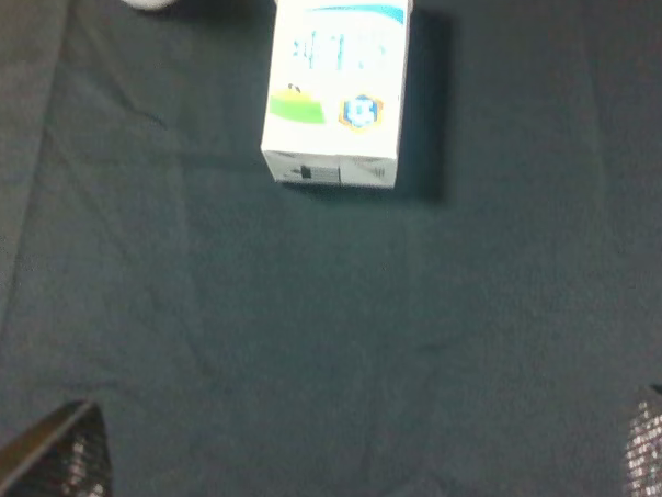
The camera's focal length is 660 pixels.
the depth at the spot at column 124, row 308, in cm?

around 34.0 cm

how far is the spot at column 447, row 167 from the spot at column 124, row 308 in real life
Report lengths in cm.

around 18.2 cm

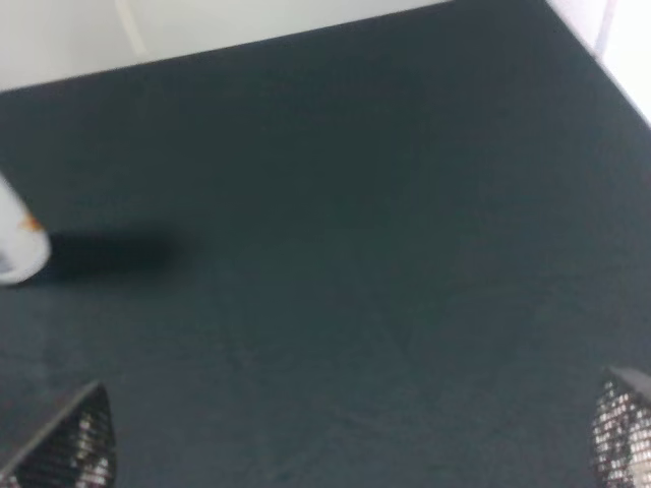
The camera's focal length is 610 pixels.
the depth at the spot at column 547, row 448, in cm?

around 34.7 cm

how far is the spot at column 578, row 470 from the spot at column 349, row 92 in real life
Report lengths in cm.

around 37.5 cm

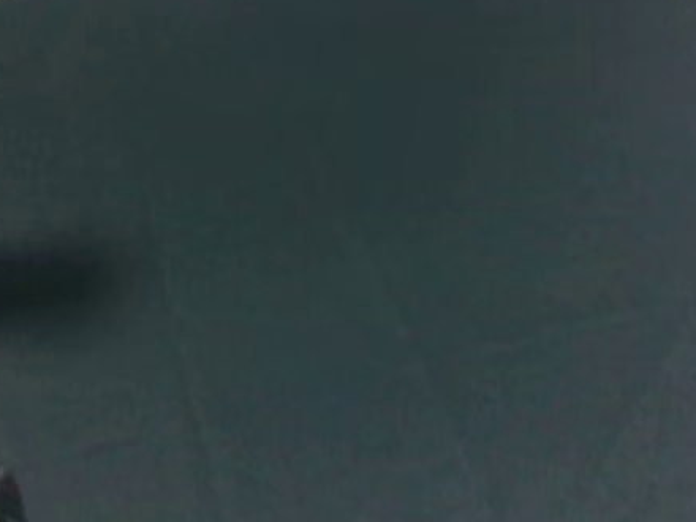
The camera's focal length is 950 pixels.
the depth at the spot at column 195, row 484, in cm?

around 39.0 cm

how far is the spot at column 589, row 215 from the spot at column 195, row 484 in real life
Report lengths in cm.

around 22.1 cm

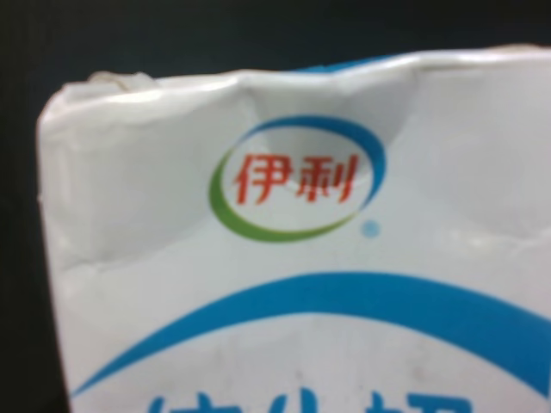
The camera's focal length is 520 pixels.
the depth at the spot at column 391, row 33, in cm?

around 38.5 cm

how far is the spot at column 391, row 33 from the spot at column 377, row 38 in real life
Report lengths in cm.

around 1.2 cm

